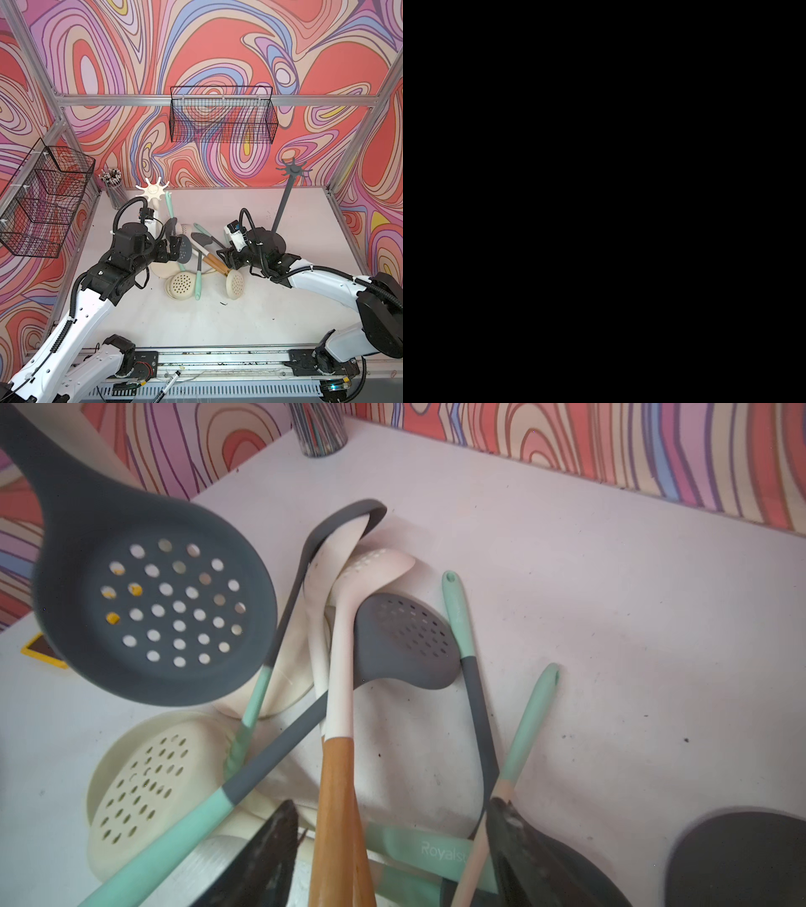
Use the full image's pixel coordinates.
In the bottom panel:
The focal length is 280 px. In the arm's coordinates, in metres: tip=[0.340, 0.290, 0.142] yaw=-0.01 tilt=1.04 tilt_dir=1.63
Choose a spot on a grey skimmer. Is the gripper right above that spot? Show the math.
Grey skimmer: pixel (151, 607)
Spot straight below the gripper: (409, 830)
Gap right in the picture ≈ -0.138 m
Gap up in the picture ≈ 0.098 m
Picture right, in the arm's axes = (cos(yaw), sin(yaw)) = (cos(-0.01), sin(-0.01)) = (1.000, -0.010)
Picture up, in the arm's axes = (-sin(yaw), cos(yaw)) = (0.010, 1.000)
Move = gap right × picture right + gap up × picture up = -0.138 × (1.000, -0.010) + 0.098 × (0.010, 1.000) = (-0.137, 0.099) m
New position = tip + move = (0.340, 0.290) + (-0.137, 0.099) = (0.203, 0.389) m
Distance to move = √((-0.137)² + 0.099²) = 0.169 m
Lined up (within 0.02 m)? 0.169 ≥ 0.02, so no
